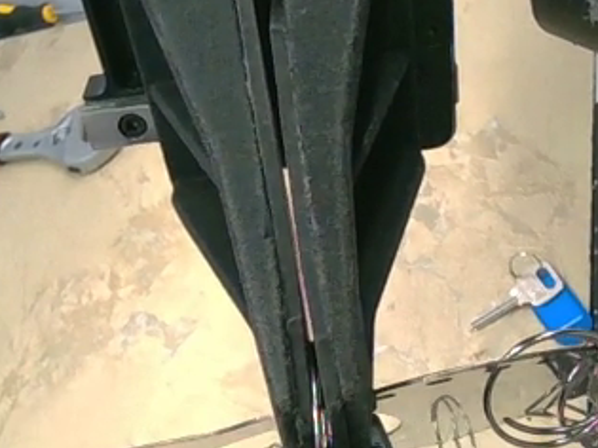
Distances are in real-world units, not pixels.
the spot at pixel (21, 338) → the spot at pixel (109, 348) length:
7.9 centimetres
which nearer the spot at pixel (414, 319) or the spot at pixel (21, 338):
The spot at pixel (414, 319)
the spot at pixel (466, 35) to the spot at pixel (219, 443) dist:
32.2 centimetres
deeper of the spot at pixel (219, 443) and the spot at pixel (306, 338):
The spot at pixel (219, 443)
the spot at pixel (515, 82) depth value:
52.1 centimetres
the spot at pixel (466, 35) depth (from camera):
57.1 centimetres
